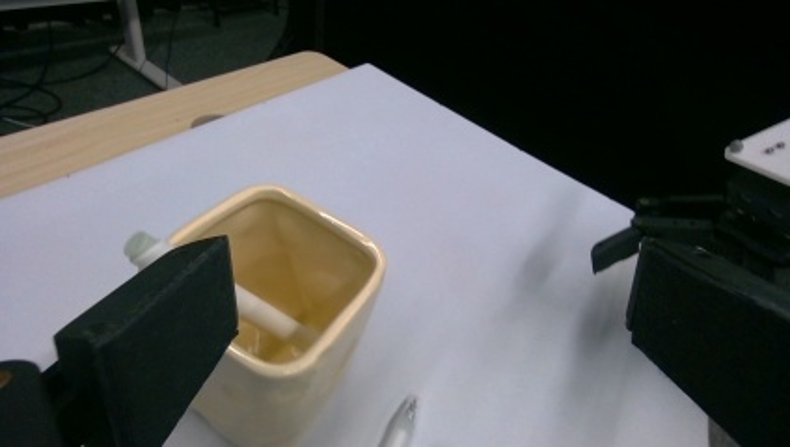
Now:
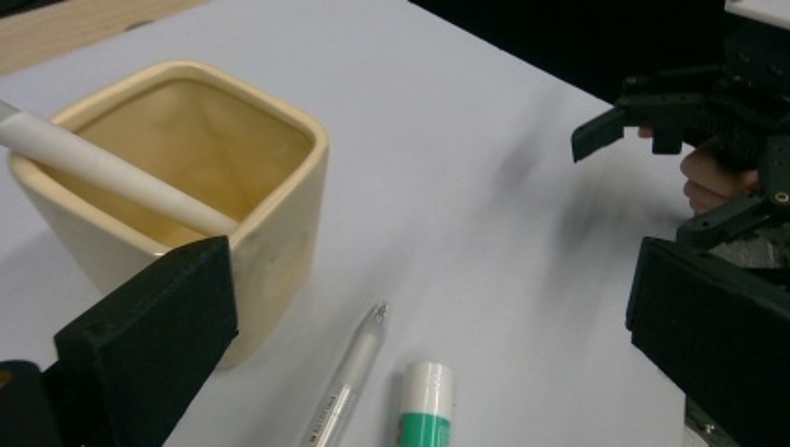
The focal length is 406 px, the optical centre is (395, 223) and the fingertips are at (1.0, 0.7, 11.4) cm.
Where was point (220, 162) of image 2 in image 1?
[282, 263]
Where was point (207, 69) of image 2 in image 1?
[287, 193]
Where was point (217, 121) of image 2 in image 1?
[285, 232]
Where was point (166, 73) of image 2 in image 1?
[254, 196]
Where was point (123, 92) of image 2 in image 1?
[221, 214]
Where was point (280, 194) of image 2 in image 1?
[349, 311]
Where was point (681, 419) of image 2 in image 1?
out of view
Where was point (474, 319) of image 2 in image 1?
[498, 419]
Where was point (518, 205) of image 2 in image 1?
[539, 306]
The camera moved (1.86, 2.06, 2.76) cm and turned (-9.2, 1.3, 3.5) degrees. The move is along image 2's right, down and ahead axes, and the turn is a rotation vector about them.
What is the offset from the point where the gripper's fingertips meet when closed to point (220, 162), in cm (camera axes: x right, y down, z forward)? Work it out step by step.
Same point in image 1: (282, 263)
Lens distortion: small
With the camera's turn undone = (282, 263) rotated by (9.2, -1.3, -3.5) degrees = (273, 205)
Parallax in x = 273 - 220 = 53 px
Pixels from centre = 273 - 395 = -122 px
Depth = (focal length * move right - pixels from centre * move ahead) / parallax = (406 * 1.86 - (-122) * 2.76) / 53 = (755.16 - (-336.72)) / 53 = 1091.88 / 53 = 20.6 cm
Right of the camera = (x - centre x) * depth / focal length = (220 - 395) * 20.6 / 406 = -8.9 cm
Down from the camera = (y - centre y) * depth / focal length = (162 - 223) * 20.6 / 406 = -3.1 cm
From the fingertips = (right, down, depth) - fingertips = (-8.9, -3.1, 20.6) - (1.0, 0.7, 11.4) = (-9.9, -3.8, 9.2) cm
Would the fingertips close on that exact spot? no
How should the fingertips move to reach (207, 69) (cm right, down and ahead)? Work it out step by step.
Same point in image 1: (287, 193)
Lens distortion: small
With the camera's turn undone = (287, 193) rotated by (9.2, -1.3, -3.5) degrees = (271, 133)
Parallax in x = 271 - 207 = 64 px
Pixels from centre = 271 - 395 = -124 px
Depth = (focal length * move right - pixels from centre * move ahead) / parallax = (406 * 1.86 - (-124) * 2.76) / 64 = (755.16 - (-342.24)) / 64 = 1097.4 / 64 = 17.1 cm
Right of the camera = (x - centre x) * depth / focal length = (207 - 395) * 17.1 / 406 = -7.9 cm
Down from the camera = (y - centre y) * depth / focal length = (69 - 223) * 17.1 / 406 = -6.5 cm
From the fingertips = (right, down, depth) - fingertips = (-7.9, -6.5, 17.1) - (1.0, 0.7, 11.4) = (-8.9, -7.2, 5.7) cm
Would the fingertips close on that exact spot? no
